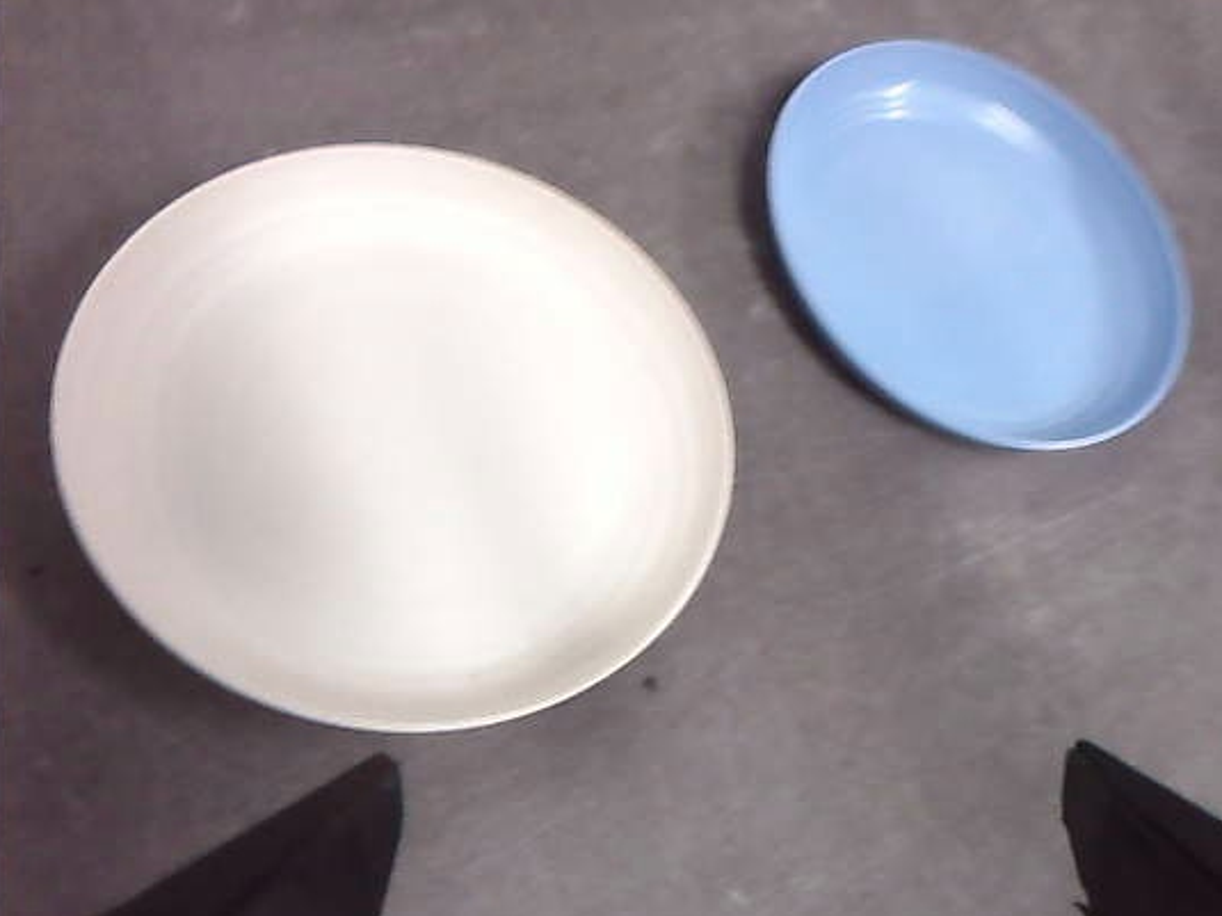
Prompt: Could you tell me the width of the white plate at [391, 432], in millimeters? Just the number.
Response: 206

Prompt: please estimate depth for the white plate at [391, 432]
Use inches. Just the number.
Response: 13.6

